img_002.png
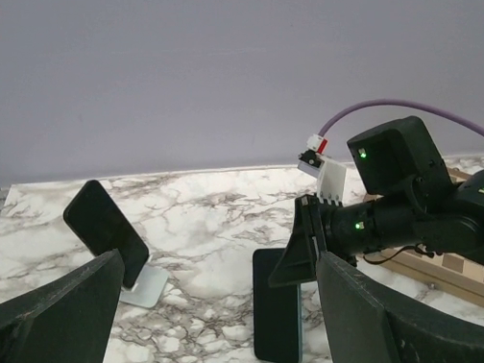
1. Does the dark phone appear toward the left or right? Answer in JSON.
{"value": "left"}
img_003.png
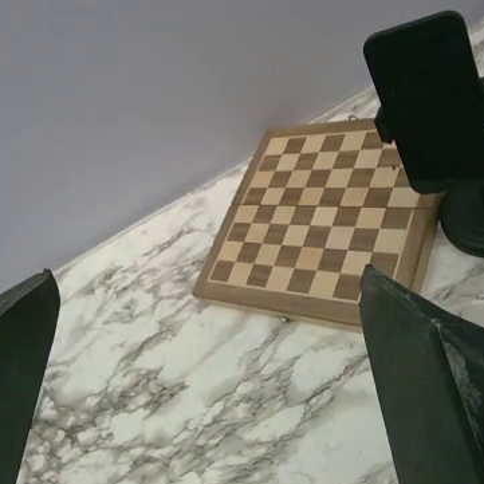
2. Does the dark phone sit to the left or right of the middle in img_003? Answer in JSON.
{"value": "right"}
